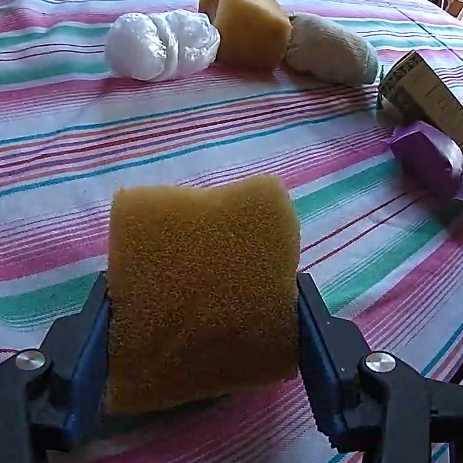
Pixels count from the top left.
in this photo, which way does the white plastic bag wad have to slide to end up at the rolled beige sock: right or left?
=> Right.
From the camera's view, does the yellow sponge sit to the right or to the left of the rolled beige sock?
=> Left.
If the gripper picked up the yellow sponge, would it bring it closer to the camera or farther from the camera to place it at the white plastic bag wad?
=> Farther.
